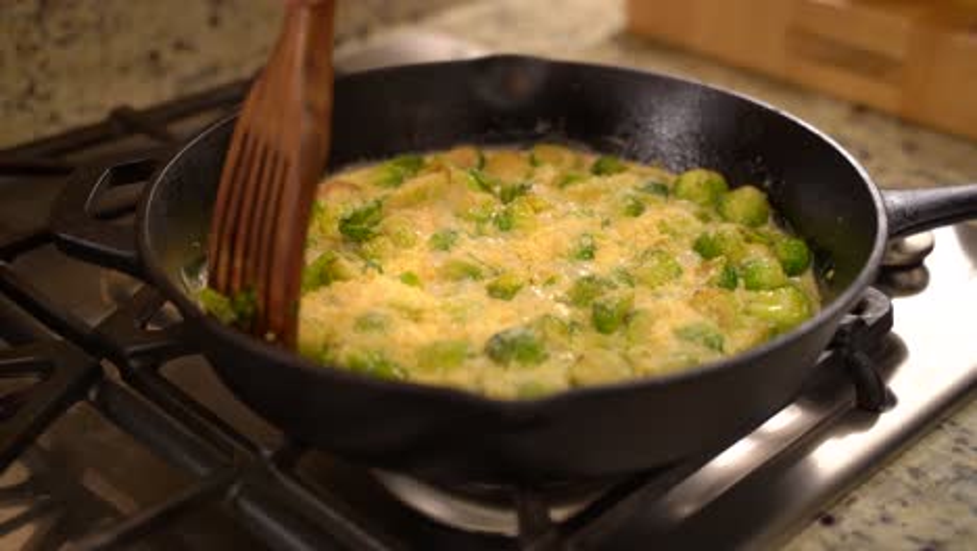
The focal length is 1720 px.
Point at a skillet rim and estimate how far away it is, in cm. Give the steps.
Pixel: (568, 393)
Edge pixels: (149, 274), (882, 249)
Apparent span = √((882 − 149)² + (274 − 249)²) = 733 px
Physical span ≈ 26.4 cm
Depth = focal length × physical span ÷ apparent span = 1720 × 26.4 ÷ 733 = 61.9 cm
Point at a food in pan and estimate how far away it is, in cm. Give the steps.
Pixel: (541, 270)
Edge pixels: (203, 295), (808, 266)
Apparent span = √((808 − 203)² + (295 − 266)²) = 606 px
Physical span ≈ 26.8 cm
Depth = focal length × physical span ÷ apparent span = 1720 × 26.8 ÷ 606 = 76.1 cm
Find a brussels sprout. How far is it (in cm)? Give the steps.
Pixel: (516, 347)
Edge pixels: (485, 345), (545, 349)
Apparent span = √((545 − 485)² + (349 − 345)²) = 60 px
Physical span ≈ 2.4 cm
Depth = focal length × physical span ÷ apparent span = 1720 × 2.4 ÷ 60 = 68.8 cm
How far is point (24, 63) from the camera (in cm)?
91.6
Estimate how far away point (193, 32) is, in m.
0.997
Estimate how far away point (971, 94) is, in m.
0.939
